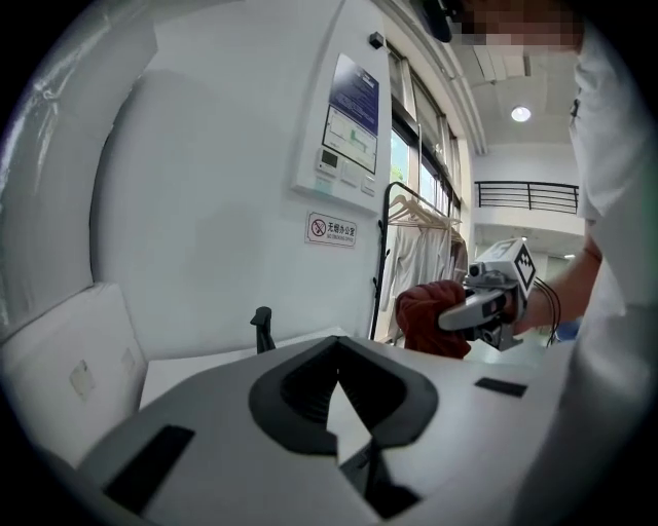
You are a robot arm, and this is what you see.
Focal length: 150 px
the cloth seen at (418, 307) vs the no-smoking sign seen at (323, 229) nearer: cloth
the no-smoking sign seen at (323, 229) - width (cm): 12
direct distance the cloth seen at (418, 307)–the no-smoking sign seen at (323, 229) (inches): 19
